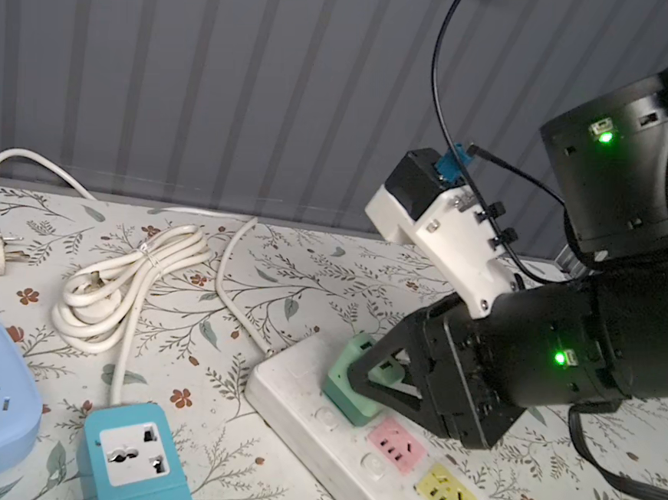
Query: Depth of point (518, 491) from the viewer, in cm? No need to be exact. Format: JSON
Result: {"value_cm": 43}
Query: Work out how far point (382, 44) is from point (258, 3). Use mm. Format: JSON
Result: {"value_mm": 144}
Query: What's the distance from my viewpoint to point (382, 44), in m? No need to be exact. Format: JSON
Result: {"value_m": 0.57}
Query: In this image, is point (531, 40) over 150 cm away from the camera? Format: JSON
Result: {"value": false}
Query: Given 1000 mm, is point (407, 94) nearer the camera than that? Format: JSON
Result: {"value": true}
